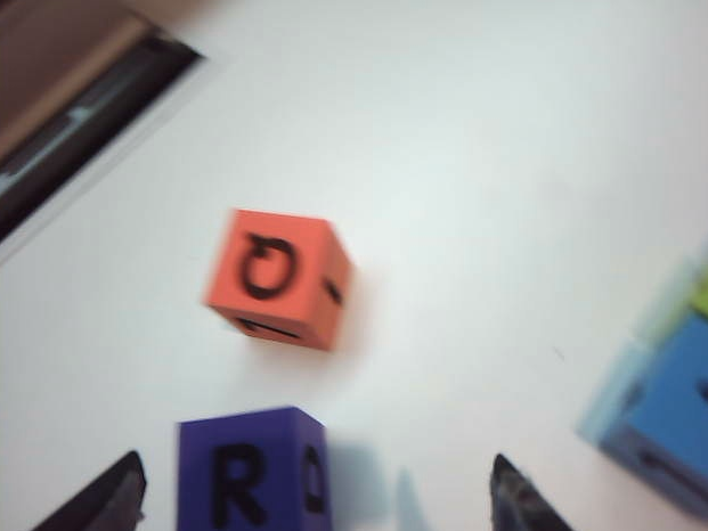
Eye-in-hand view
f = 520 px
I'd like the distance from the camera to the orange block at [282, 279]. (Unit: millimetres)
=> 236 mm
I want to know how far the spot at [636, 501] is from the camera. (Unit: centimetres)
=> 21.9 cm
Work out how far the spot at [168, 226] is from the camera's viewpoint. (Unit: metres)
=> 0.324 m
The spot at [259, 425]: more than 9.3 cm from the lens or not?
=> yes
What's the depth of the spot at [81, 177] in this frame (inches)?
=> 14.0 in
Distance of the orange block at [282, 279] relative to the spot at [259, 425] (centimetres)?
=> 6.4 cm
